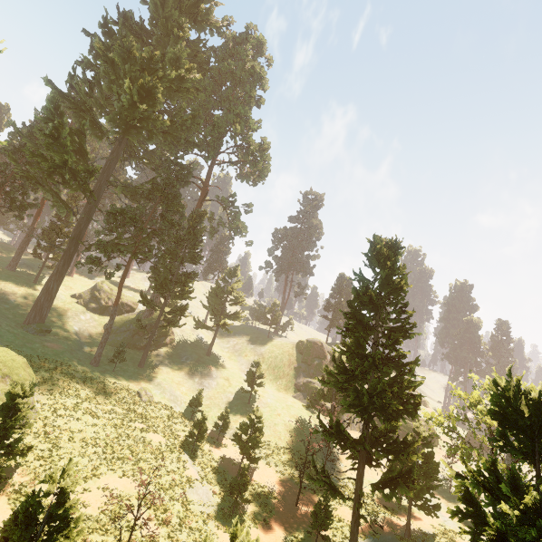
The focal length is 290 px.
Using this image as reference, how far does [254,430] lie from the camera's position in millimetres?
28839

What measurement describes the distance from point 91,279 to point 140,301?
3025 cm

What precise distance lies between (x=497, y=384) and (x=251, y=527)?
69.9 feet

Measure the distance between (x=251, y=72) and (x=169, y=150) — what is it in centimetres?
1992

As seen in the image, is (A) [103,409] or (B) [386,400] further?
(A) [103,409]

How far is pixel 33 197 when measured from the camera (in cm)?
7783

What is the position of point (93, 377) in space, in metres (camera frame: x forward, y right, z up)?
(32.41, -19.76, -11.86)

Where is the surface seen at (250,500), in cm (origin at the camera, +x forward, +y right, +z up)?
(2316, -160, -1798)

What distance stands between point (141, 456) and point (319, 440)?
22486 millimetres

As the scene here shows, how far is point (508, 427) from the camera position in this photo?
1089cm

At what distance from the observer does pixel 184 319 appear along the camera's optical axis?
6065cm

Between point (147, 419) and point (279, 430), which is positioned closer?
point (147, 419)

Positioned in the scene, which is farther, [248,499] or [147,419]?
[147,419]

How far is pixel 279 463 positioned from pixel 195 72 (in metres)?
52.7

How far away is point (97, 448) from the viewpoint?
2321 cm

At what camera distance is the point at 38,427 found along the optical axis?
22.1m

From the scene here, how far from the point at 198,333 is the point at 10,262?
33.1 m

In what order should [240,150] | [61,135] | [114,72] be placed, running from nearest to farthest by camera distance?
1. [61,135]
2. [114,72]
3. [240,150]

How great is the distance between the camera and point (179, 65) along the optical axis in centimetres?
4061

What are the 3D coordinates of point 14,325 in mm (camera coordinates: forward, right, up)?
(34388, -30543, -6530)

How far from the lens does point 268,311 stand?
6519 centimetres

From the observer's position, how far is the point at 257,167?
154 ft

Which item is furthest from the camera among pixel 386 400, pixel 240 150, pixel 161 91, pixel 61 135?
pixel 240 150
